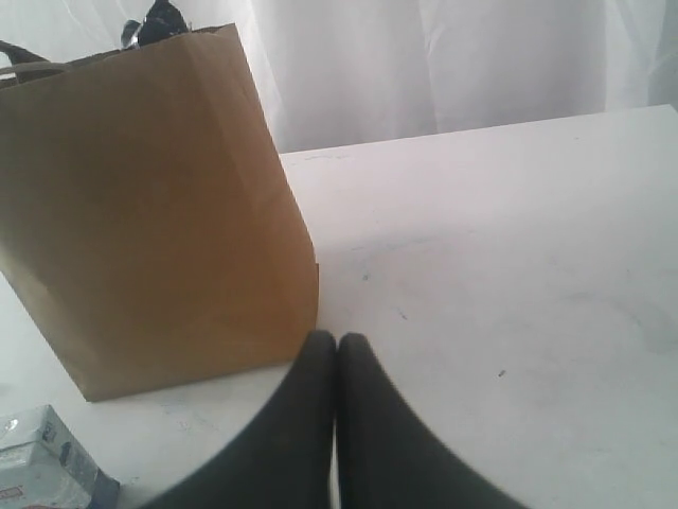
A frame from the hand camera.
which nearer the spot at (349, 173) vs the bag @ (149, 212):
bag @ (149, 212)
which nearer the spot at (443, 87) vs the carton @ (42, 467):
carton @ (42, 467)
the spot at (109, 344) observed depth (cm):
43
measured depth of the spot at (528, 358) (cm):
41
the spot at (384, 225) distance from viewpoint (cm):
60
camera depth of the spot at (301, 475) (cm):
7
